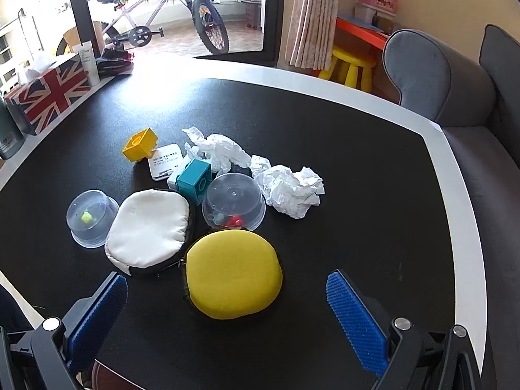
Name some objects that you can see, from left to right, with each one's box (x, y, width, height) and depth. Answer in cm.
union jack tissue box: [5, 54, 85, 80]; 31.8 cm
clear plastic cup: [66, 190, 53, 58]; 20.9 cm
white tube: [72, 41, 28, 45]; 36.2 cm
yellow toy block: [122, 128, 36, 34]; 24.9 cm
white label card: [148, 144, 35, 37]; 26.3 cm
teal toy block: [176, 159, 36, 46]; 21.1 cm
crumpled white tissue: [183, 127, 68, 49]; 24.0 cm
yellow round case: [184, 229, 98, 90]; 16.6 cm
clear plastic cup: [202, 173, 64, 58]; 21.0 cm
crumpled white tissue: [250, 155, 75, 64]; 21.2 cm
yellow stool: [318, 45, 58, 48]; 104.9 cm

